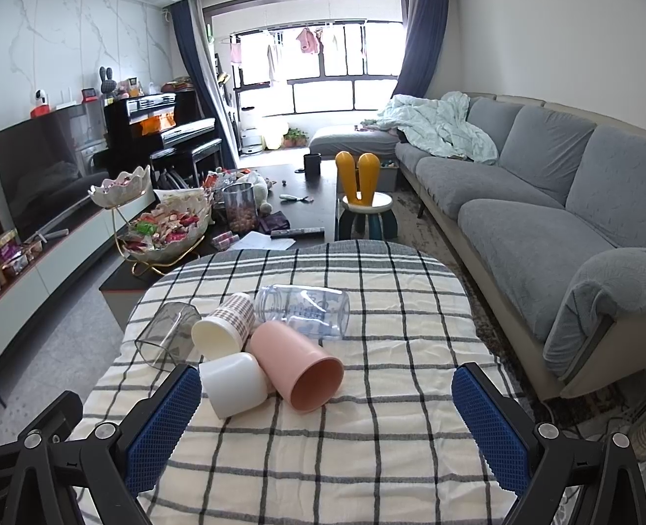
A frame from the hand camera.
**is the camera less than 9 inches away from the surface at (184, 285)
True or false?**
false

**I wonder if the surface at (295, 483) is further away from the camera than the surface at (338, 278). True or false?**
false

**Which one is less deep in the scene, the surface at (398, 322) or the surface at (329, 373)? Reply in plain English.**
In this photo, of the surface at (398, 322) and the surface at (329, 373), the one closer to the camera is the surface at (329, 373).

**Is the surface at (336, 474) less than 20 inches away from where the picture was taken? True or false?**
true

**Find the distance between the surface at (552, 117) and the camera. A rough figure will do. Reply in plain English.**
The camera is separated from the surface at (552, 117) by 45 inches.

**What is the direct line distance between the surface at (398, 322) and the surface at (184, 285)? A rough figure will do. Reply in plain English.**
A straight line from the surface at (398, 322) to the surface at (184, 285) would be 16 inches long.

